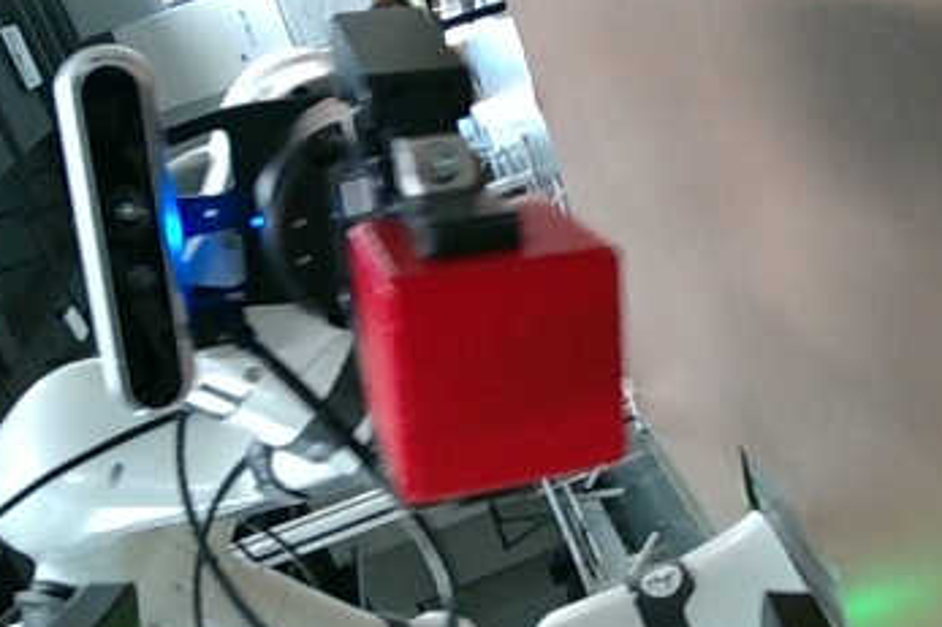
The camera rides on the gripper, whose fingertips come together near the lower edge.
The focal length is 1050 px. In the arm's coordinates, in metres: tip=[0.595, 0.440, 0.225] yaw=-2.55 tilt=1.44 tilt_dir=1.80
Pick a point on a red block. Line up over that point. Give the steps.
Red block: at (484, 348)
Spot straight below the gripper: right of the image
Offset right in the image ≈ -0.052 m
Offset up in the image ≈ -0.086 m
Image right, in the arm's axes = (cos(yaw), sin(yaw)) = (cos(-2.55), sin(-2.55)) = (-0.830, -0.558)
Image up, in the arm's axes = (-sin(yaw), cos(yaw)) = (0.558, -0.830)
Move = offset right × image right + offset up × image up = -0.052 × (-0.830, -0.558) + (-0.086) × (0.558, -0.830) = (-0.005, 0.100) m
Target = tip + move = (0.595, 0.440) + (-0.005, 0.100) = (0.590, 0.540) m
Distance to move = √((-0.005)² + 0.100²) = 0.100 m
Already lined up (within 0.02 m)? 0.100 ≥ 0.02, so no
